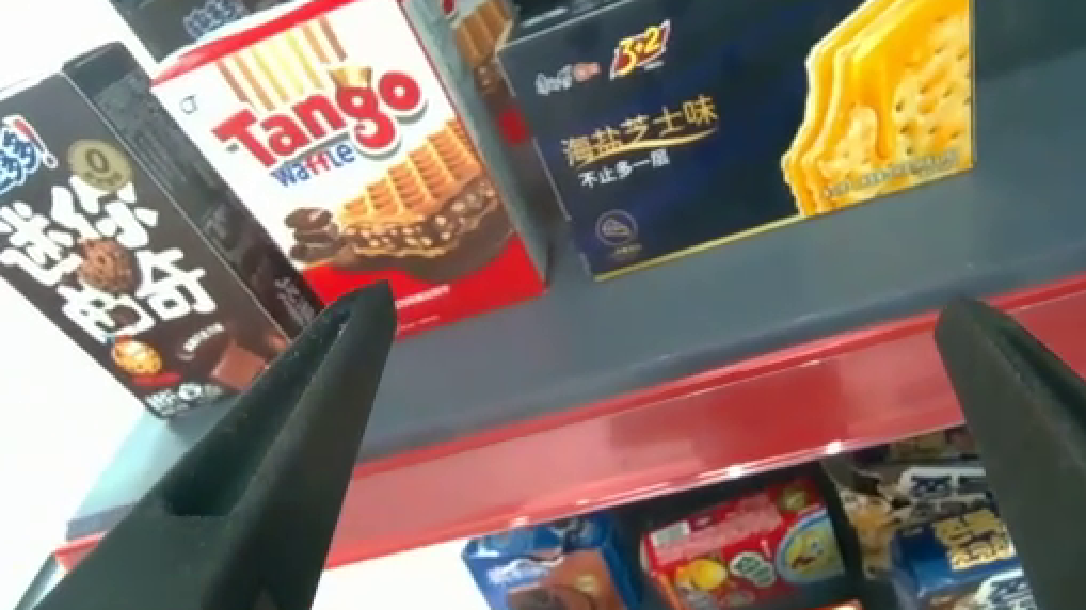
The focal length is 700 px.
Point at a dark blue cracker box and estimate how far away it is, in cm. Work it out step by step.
Position in the image: (745, 88)
Edge pixels: (538, 146), (969, 23)
Size in the image = √((969 - 538)² + (146 - 23)²) = 448 px
True size ≈ 15.6 cm
Distance = focal length · true size / size in the image = 700 · 15.6 / 448 = 24.4 cm
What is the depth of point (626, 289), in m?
0.294
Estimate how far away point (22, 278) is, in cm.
28.4
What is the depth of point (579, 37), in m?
0.237
